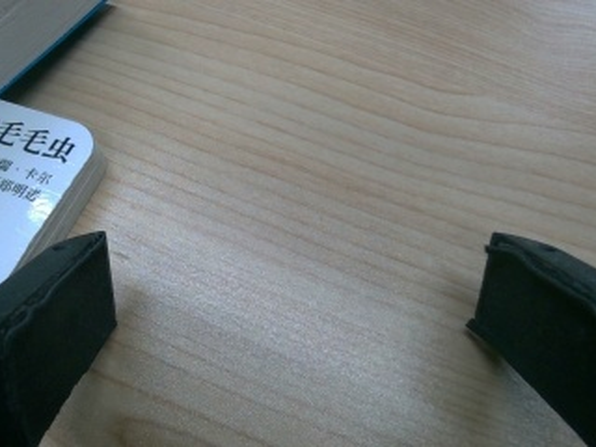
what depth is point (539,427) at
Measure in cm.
9.4 centimeters
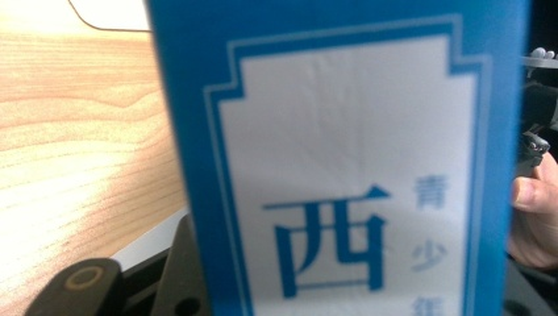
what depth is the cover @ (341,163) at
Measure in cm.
4.0 centimeters
